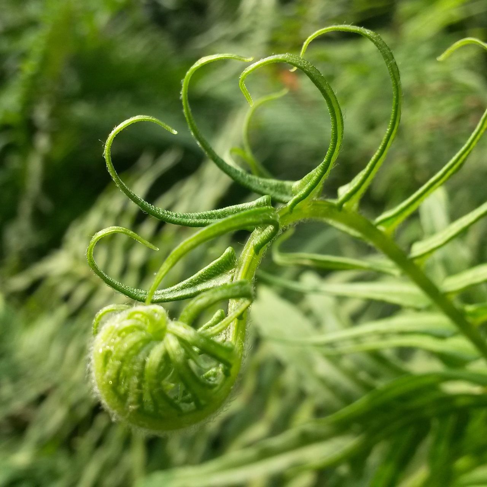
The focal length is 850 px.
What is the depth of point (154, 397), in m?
0.12
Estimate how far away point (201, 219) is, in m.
0.13
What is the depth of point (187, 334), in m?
0.11
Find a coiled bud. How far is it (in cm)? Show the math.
Position in the image: (159, 369)
Opposite edges: (92, 349), (229, 389)
Span in the image = √((229 − 92)² + (389 − 349)²) = 143 px
Physical span ≈ 2.0 cm
Distance = focal length × physical span ÷ span in the image = 850 × 2.0 ÷ 143 = 11.9 cm
